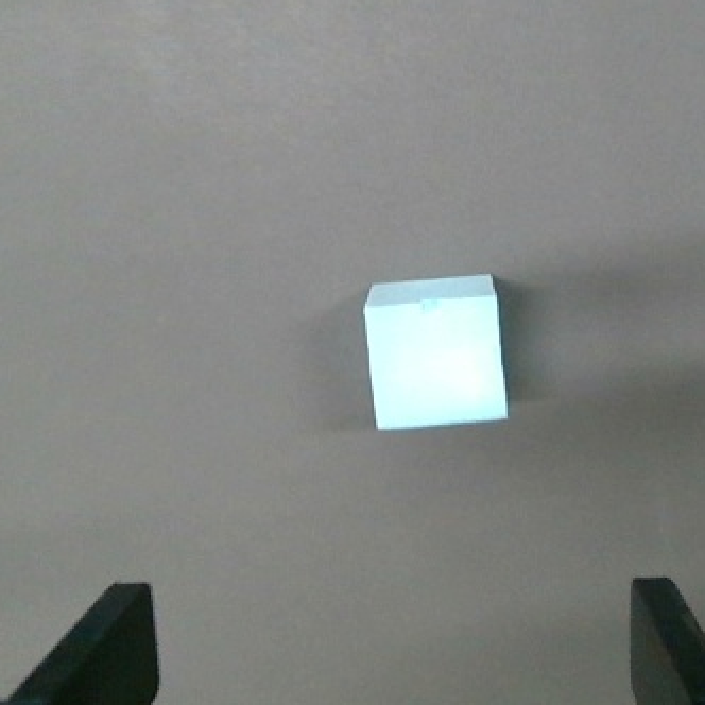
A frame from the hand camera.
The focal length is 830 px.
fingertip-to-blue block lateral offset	right 0.4 centimetres
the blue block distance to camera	36.5 centimetres
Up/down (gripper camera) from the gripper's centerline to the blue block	up
